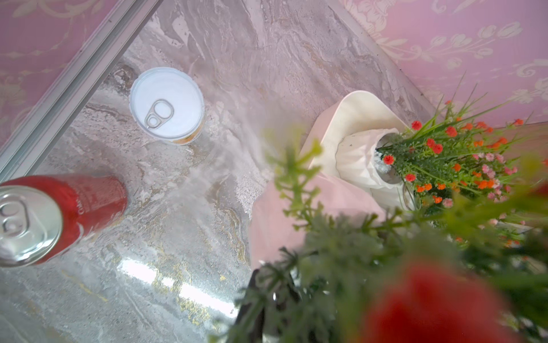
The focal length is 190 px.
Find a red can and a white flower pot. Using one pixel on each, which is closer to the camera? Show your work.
Red can: at (54, 209), depth ≈ 14.3 cm
White flower pot: at (354, 154), depth ≈ 30.2 cm
Comparison: 14.3 < 30.2
Closer: red can
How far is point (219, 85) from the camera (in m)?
0.287
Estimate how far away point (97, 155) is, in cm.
24.3
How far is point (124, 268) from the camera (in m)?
0.253
